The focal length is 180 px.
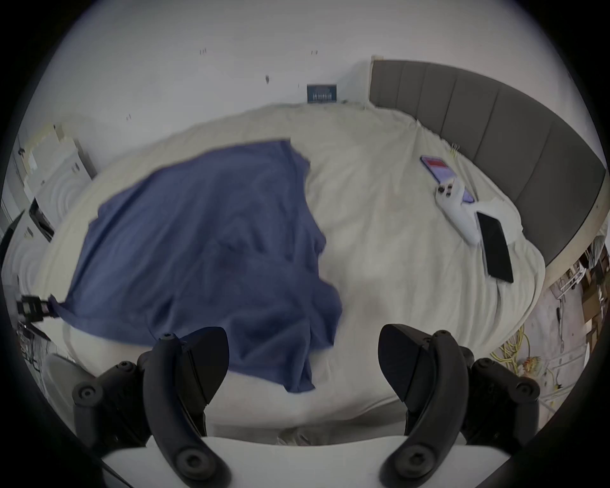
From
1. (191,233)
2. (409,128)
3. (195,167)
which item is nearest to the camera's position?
(191,233)

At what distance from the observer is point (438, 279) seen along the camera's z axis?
18.5 cm

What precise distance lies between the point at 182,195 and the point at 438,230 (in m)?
0.452

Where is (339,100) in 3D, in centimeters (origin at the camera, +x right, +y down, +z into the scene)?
(20.8, -87.6, 85.9)

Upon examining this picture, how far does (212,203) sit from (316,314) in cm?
23.4

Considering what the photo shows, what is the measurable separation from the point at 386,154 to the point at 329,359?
404mm

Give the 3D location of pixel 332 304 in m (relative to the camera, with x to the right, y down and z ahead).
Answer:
(0.028, 0.061, 0.175)

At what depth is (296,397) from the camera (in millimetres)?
134

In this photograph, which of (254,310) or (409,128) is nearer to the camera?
(254,310)

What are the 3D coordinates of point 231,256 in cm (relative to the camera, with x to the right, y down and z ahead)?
(-9.1, 1.5, 21.2)

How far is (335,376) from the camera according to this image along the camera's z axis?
0.143m

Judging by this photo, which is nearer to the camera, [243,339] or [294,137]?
[243,339]

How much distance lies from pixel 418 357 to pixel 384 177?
314 millimetres

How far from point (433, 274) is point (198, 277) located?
0.295 m

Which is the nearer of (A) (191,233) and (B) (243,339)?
(B) (243,339)

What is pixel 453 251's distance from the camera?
8.11 inches

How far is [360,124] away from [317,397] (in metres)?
0.656

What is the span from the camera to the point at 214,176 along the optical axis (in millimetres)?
302

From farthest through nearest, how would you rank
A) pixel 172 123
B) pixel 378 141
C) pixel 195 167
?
pixel 172 123, pixel 378 141, pixel 195 167

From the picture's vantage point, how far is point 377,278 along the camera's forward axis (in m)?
0.195

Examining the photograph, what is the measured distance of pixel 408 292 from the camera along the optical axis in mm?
182

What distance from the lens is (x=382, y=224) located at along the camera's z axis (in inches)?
9.39

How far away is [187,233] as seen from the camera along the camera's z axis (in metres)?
0.232
